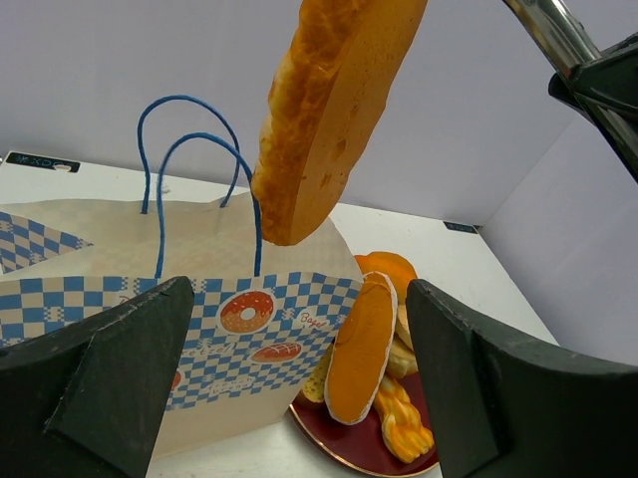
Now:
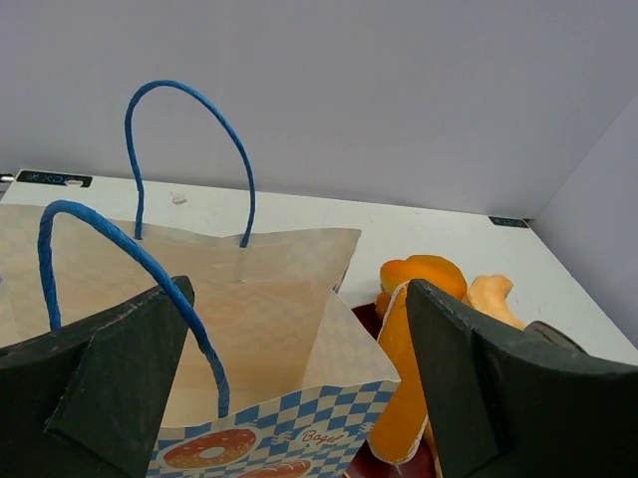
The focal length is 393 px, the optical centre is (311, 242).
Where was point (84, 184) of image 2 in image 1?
[72, 169]
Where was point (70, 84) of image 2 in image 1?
[67, 75]
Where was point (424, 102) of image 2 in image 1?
[391, 116]
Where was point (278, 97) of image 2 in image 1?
[261, 102]
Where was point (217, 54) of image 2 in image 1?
[209, 60]
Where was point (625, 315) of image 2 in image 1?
[550, 312]
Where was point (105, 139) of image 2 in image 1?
[95, 129]
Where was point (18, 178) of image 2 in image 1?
[7, 160]
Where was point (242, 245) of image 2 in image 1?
moved
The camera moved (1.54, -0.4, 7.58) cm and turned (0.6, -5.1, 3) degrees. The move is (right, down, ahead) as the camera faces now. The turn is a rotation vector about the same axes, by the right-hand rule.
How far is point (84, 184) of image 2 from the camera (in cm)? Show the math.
Match in image 1: (72, 169)
Lens distortion: small
Corrected for the turn = (72, 169) rotated by (-0.6, 5.1, -3) degrees = (115, 188)
Shift in x = 115 - 84 = 31 px
Pixels from centre = 115 - 311 = -196 px
Depth = (focal length * move right - pixels from centre * move ahead) / shift = (393 * 1.54 - (-196) * 7.58) / 31 = (605.22 - (-1485.68)) / 31 = 2090.9 / 31 = 67.4 cm
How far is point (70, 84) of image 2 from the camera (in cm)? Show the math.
Match in image 1: (67, 75)
Lens distortion: small
Corrected for the turn = (67, 75) rotated by (-0.6, 5.1, -3) degrees = (106, 99)
Shift in x = 106 - 70 = 36 px
Pixels from centre = 106 - 311 = -205 px
Depth = (focal length * move right - pixels from centre * move ahead) / shift = (393 * 1.54 - (-205) * 7.58) / 36 = (605.22 - (-1553.9)) / 36 = 2159.12 / 36 = 60.0 cm
